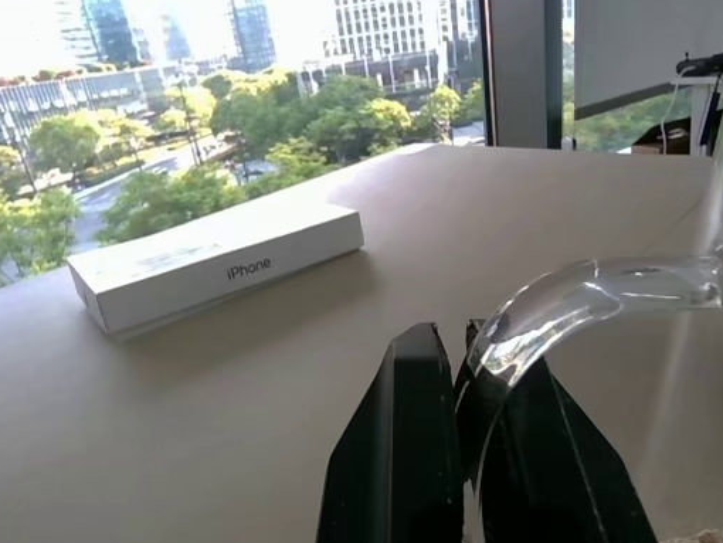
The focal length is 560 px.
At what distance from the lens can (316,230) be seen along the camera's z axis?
369 millimetres

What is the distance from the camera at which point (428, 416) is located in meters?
0.07

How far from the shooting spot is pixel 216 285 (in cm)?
34.0

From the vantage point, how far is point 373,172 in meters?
0.59

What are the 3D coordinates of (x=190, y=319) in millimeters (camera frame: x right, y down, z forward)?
(-93, 27, 319)

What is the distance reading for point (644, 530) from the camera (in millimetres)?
59

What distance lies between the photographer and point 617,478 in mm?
63

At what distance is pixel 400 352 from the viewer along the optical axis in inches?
3.13

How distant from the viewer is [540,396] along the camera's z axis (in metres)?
0.07

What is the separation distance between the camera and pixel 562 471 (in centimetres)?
6.2
